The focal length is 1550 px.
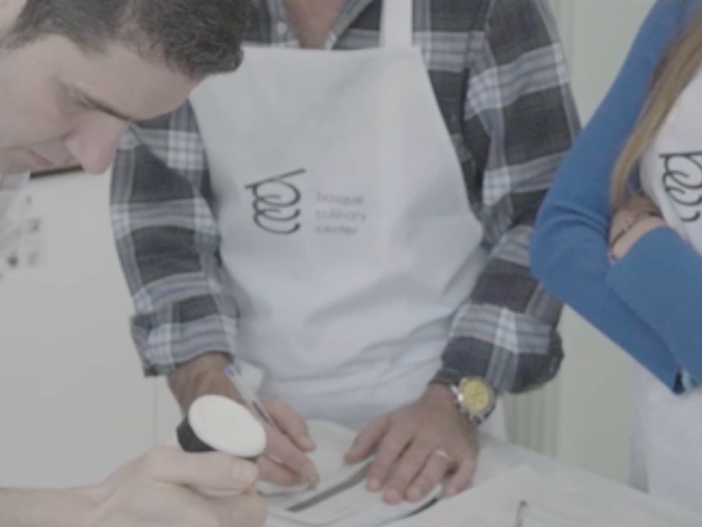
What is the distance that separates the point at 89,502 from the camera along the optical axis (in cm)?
123

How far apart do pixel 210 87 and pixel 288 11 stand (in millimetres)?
141

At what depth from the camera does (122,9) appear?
120cm

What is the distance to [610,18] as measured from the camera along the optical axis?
3133mm

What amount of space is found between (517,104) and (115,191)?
521mm

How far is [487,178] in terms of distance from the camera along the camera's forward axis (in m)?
1.93

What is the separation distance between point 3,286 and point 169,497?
173 cm

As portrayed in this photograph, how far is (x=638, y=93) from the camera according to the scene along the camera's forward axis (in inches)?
68.5

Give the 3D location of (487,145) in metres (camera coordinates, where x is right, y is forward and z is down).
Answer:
(0.17, 1.94, -0.15)

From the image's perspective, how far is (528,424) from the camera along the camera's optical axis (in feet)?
10.7

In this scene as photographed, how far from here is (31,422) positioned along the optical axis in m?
2.98

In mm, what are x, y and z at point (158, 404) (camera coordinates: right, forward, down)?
(-401, 3222, 295)

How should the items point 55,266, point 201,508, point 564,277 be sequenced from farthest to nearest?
point 55,266, point 564,277, point 201,508

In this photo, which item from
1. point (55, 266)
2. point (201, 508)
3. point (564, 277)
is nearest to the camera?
point (201, 508)

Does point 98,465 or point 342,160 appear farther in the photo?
point 98,465

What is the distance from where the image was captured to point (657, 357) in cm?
167

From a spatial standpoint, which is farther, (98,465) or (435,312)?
(98,465)

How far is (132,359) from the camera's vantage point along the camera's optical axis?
3118mm

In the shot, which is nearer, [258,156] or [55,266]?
[258,156]

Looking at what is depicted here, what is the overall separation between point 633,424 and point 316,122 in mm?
540

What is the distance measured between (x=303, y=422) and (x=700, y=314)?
452 mm

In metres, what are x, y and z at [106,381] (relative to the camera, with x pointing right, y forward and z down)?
(-0.49, 3.09, 0.24)

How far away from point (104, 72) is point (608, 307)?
664 mm
